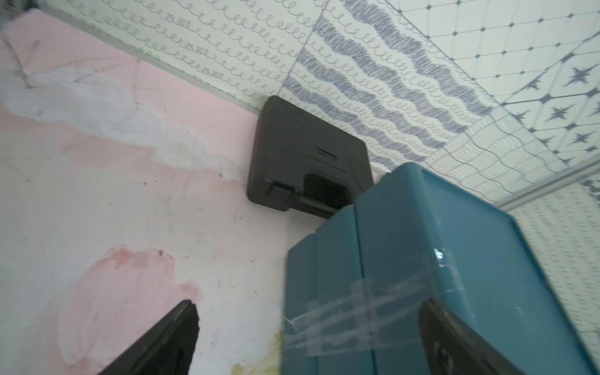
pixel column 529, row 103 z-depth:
47.2 cm.
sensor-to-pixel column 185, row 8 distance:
36.1 cm.
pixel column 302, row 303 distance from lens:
28.5 cm.
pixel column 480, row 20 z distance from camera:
35.7 cm.
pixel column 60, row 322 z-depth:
21.3 cm.
